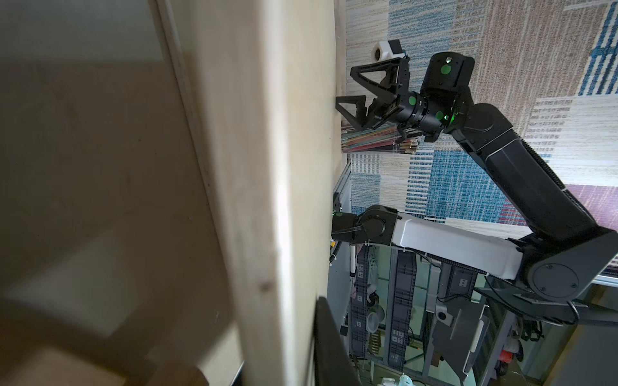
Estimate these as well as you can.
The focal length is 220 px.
Query: the camera and the point at column 100, row 22 less than 0.2 m apart?
Result: Yes
Query: Please give distance of the point at column 76, row 61 from the point at column 98, row 86.
Result: My estimate is 0.011 m.
Query: Report the depth value at the point at column 165, row 142.
Result: 0.136 m.
Query: I want to know how far the point at column 367, row 50 is from the camera.
Result: Estimated at 0.608 m.
Query: What's the distance from my viewpoint to the point at column 98, row 338?
Result: Estimated at 0.112 m.
